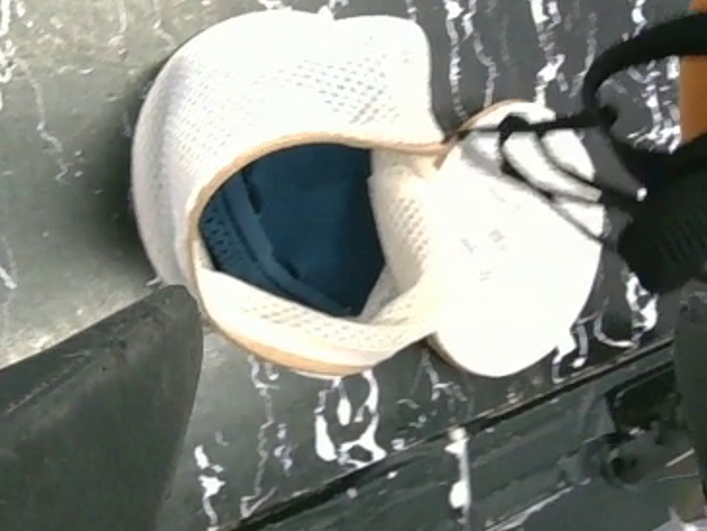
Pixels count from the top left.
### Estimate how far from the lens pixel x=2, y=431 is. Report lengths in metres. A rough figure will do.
about 0.09 metres

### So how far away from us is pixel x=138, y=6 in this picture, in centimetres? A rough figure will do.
about 39 centimetres

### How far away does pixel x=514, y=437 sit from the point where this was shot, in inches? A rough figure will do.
about 21 inches

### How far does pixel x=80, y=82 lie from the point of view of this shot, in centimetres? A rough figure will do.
about 38 centimetres

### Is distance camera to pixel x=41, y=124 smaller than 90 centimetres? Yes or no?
yes

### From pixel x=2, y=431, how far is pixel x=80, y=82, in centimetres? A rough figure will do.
about 32 centimetres

